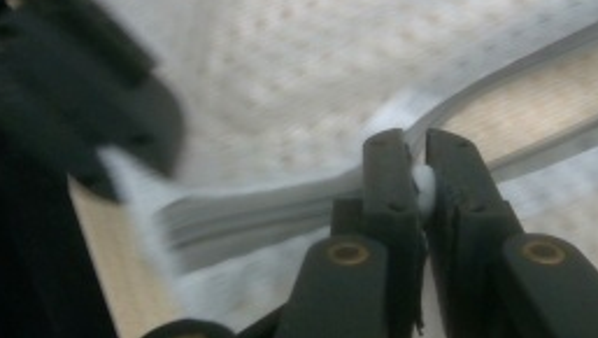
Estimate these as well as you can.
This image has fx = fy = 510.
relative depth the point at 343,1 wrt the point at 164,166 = 2.3cm
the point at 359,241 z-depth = 7.2cm
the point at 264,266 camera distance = 10.2cm
